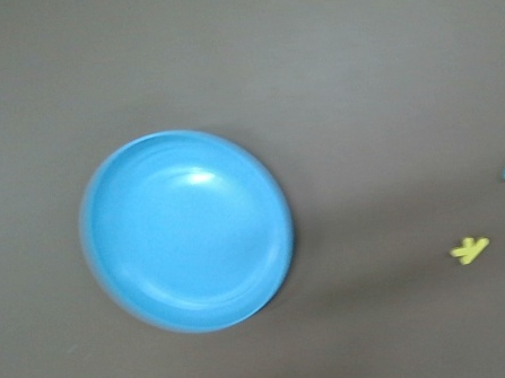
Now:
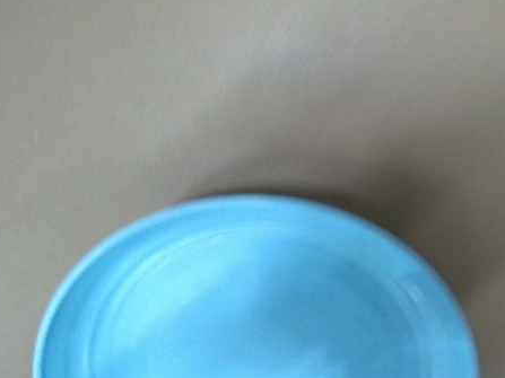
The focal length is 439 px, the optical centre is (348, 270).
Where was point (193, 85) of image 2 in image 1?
[210, 90]
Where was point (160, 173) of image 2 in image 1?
[183, 119]
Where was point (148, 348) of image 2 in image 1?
[146, 193]
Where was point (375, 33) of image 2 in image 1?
[288, 97]
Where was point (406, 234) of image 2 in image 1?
[278, 183]
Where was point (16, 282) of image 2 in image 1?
[99, 143]
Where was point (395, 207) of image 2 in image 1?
[277, 170]
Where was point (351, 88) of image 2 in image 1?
[273, 114]
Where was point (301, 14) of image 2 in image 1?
[261, 79]
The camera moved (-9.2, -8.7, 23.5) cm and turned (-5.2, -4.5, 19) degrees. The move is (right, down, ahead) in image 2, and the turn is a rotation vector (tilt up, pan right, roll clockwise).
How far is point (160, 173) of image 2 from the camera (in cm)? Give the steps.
Same point in image 1: (183, 119)
Lens distortion: small
Corrected for the turn = (183, 119) rotated by (5.2, 4.5, -19) degrees = (170, 136)
Shift in y = 136 - 173 = -37 px
Pixels from centre = 136 - 270 = -134 px
Depth = (focal length * move down - pixels from centre * move ahead) / shift = (439 * (-8.7) - (-134) * 23.5) / (-37) = (-3819.3 - (-3149)) / (-37) = -670.3 / (-37) = 18.1 cm
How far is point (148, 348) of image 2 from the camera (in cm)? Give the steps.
Same point in image 1: (146, 193)
Lens distortion: small
Corrected for the turn = (146, 193) rotated by (5.2, 4.5, -19) degrees = (164, 219)
Shift in y = 219 - 348 = -129 px
Pixels from centre = 219 - 270 = -51 px
Depth = (focal length * move down - pixels from centre * move ahead) / shift = (439 * (-8.7) - (-51) * 23.5) / (-129) = (-3819.3 - (-1198.5)) / (-129) = -2620.8 / (-129) = 20.3 cm
